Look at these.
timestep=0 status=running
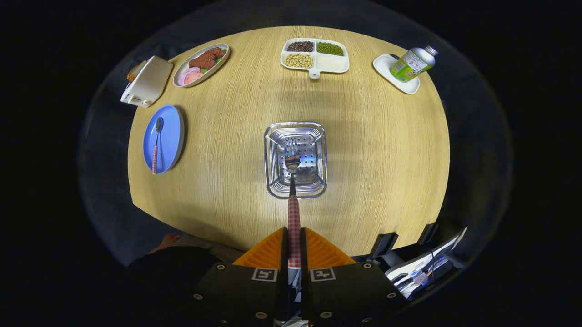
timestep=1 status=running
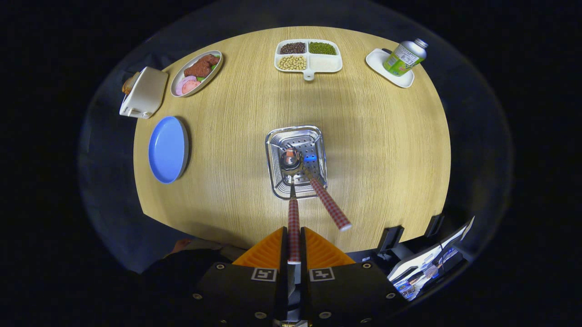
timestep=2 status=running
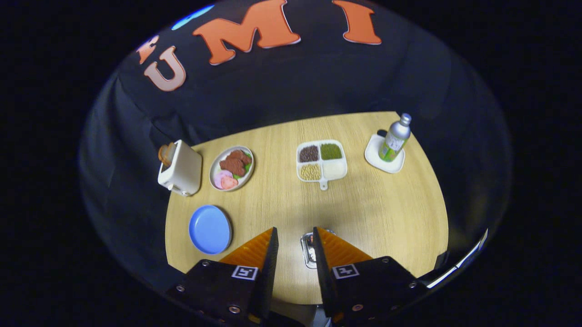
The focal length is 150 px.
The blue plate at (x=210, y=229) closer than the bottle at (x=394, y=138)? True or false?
False
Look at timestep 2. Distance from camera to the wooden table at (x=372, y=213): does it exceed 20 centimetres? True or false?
True
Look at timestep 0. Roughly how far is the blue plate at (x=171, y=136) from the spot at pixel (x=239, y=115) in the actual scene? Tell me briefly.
Roughly 21.3 centimetres.
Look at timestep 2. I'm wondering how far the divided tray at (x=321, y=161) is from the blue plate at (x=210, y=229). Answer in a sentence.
They're about 46.7 centimetres apart.
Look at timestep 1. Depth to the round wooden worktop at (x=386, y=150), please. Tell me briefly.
Estimated at 27.1 centimetres.
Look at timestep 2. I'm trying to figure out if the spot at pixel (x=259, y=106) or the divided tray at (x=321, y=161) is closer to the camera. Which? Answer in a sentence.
It's the divided tray at (x=321, y=161).
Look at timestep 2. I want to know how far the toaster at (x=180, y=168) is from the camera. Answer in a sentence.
That's 45.3 centimetres.
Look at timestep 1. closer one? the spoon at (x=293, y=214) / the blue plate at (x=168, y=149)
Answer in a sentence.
The spoon is in front.
